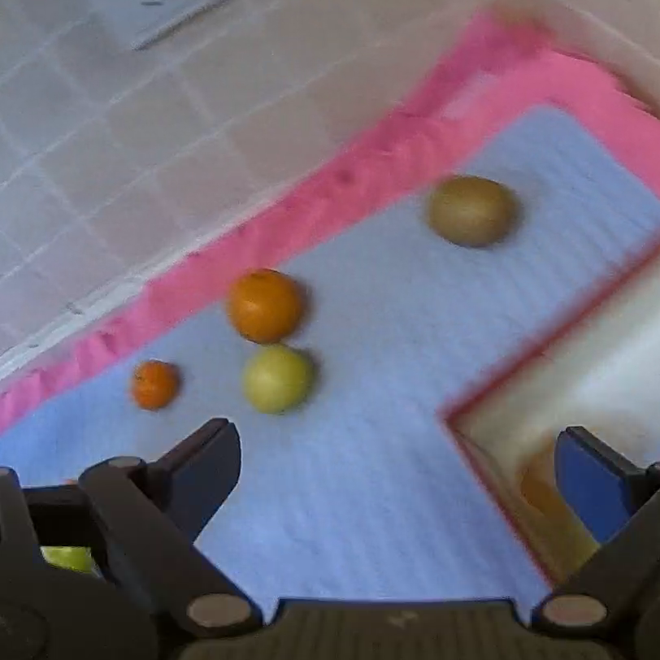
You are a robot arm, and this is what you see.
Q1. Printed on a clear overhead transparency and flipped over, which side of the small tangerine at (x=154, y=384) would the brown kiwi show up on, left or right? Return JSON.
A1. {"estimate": "left"}

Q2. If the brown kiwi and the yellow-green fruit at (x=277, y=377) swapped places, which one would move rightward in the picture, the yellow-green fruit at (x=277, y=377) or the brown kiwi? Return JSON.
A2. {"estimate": "the yellow-green fruit"}

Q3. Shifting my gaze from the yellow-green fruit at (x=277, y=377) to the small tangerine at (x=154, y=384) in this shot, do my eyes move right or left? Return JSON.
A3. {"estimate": "left"}

